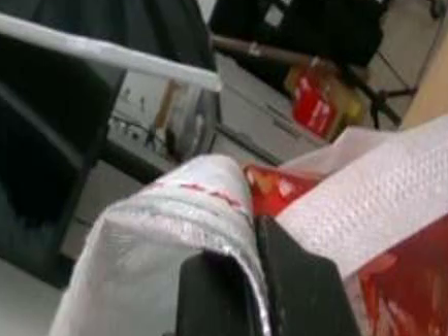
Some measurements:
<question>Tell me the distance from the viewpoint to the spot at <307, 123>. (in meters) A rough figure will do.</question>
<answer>2.47 m</answer>
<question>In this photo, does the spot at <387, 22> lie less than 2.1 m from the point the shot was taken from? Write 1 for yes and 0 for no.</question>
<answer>0</answer>
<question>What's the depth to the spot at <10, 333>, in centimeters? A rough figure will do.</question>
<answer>87 cm</answer>
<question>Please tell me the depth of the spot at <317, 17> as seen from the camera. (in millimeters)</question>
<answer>2632 mm</answer>
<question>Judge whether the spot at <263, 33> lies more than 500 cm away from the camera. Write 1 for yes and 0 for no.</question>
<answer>0</answer>
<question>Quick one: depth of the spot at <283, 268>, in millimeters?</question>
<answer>116 mm</answer>
